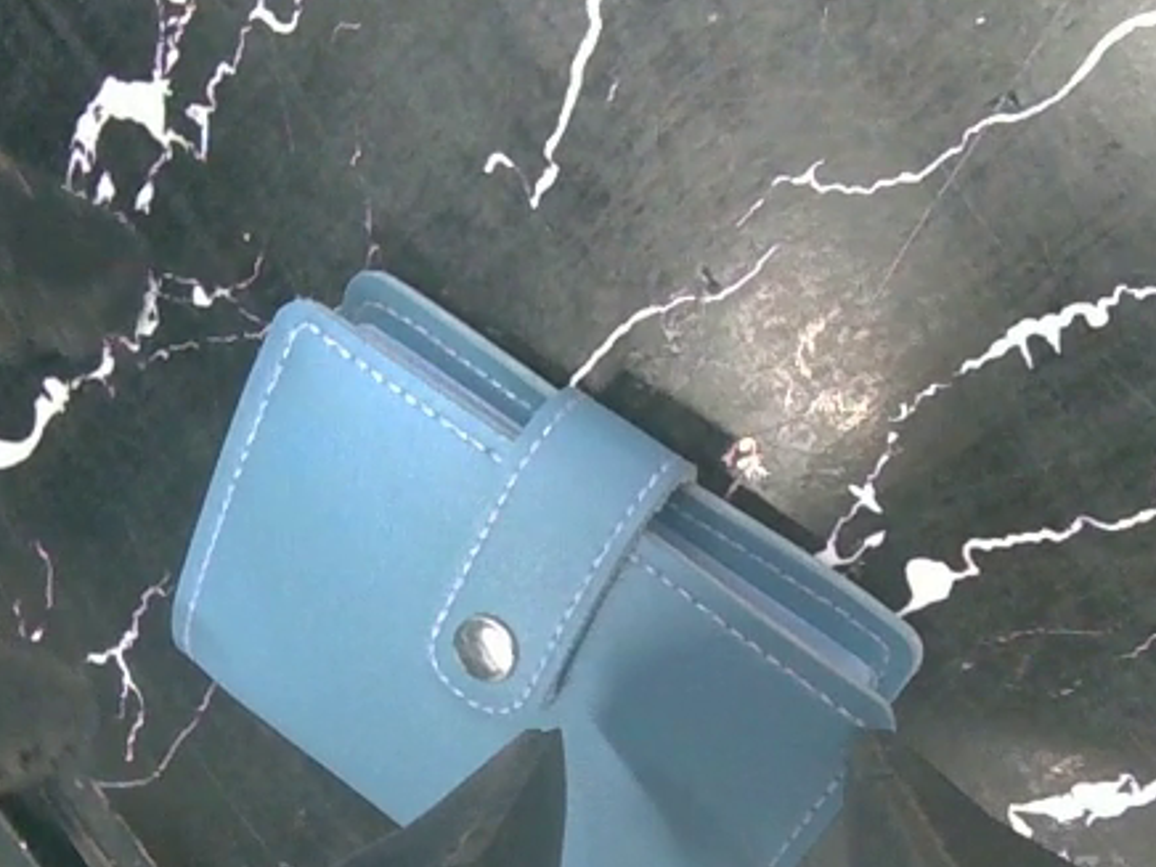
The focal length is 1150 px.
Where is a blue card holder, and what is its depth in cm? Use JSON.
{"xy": [478, 576], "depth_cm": 16.1}
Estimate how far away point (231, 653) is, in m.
0.18
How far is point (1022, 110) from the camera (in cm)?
14.3
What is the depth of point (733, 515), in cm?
16.6
